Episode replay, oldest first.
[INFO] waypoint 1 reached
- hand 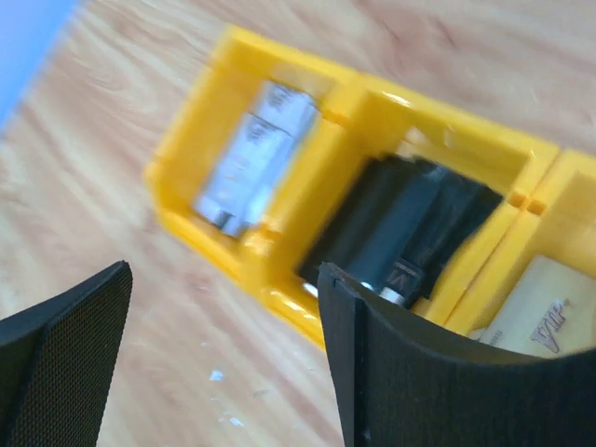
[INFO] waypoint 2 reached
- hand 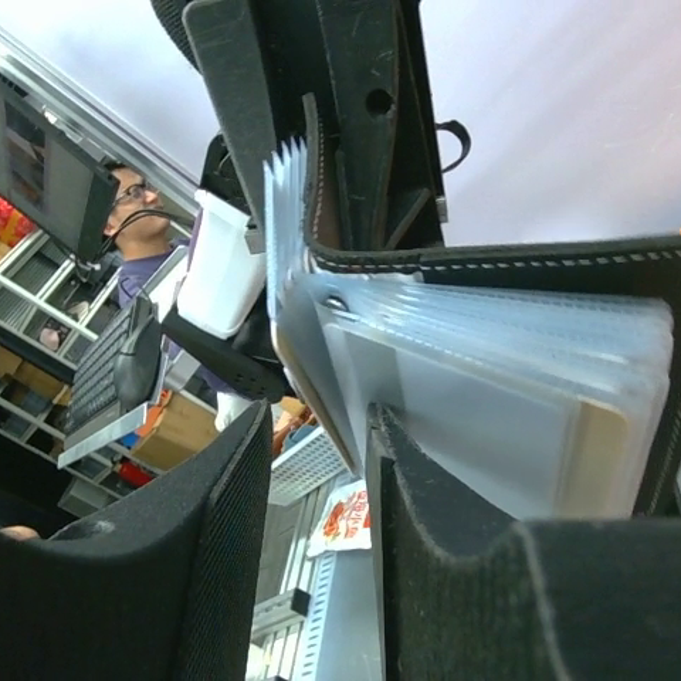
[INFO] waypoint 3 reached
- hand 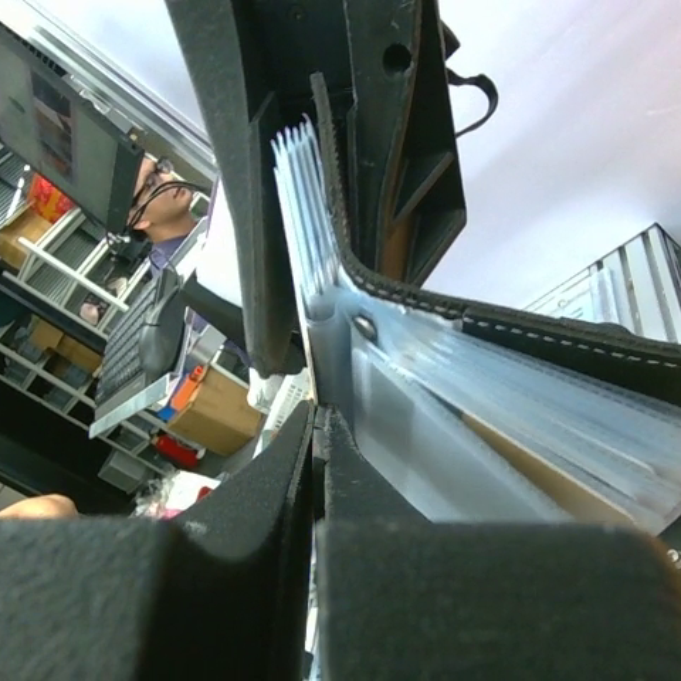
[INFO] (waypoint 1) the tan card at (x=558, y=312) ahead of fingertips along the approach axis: 35 mm
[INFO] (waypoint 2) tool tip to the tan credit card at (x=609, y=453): 67 mm
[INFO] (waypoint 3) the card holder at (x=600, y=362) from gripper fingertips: 66 mm
